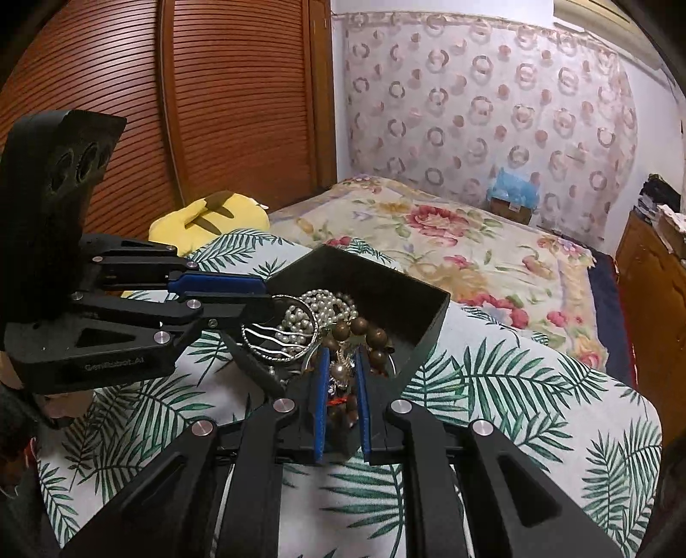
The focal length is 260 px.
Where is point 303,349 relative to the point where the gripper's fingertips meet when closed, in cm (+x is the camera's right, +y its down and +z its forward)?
(-3.2, 1.1, 7.8)

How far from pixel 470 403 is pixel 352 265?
153 mm

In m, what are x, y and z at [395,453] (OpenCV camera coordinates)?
(0.016, 0.049, 0.066)

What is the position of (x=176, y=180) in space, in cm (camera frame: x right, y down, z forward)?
(-57.7, -38.1, 73.0)

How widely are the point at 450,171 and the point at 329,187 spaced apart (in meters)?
1.010

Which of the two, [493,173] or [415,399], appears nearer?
[415,399]

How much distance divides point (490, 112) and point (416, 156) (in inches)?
27.48

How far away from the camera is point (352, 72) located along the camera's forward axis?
1607 mm

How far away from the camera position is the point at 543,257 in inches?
32.60

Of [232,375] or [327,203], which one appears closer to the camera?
[232,375]

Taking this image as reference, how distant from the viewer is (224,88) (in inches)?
26.72

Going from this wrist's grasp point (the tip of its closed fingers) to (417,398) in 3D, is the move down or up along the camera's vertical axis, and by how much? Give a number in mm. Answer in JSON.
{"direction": "down", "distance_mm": 46}

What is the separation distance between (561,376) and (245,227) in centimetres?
71.8

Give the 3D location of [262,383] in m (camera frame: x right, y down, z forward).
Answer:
(-0.058, 0.069, 0.179)

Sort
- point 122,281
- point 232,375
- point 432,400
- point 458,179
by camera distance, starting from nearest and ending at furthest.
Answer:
point 122,281, point 432,400, point 232,375, point 458,179

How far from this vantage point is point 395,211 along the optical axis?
1.116 metres

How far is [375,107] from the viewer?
67.64 inches

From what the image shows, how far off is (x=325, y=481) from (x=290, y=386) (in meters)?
0.099

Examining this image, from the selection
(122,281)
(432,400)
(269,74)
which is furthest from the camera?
(269,74)

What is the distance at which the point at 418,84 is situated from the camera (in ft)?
4.702

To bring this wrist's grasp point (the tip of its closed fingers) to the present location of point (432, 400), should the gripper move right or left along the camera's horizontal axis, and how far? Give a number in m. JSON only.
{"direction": "right", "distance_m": 0.067}

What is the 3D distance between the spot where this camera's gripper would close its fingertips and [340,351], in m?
0.058

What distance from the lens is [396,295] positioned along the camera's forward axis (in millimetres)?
215

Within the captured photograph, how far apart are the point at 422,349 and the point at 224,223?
2.085 feet

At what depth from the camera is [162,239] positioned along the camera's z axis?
52.0 centimetres

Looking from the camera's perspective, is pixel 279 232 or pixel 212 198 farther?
pixel 279 232

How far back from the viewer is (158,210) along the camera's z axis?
0.718 metres
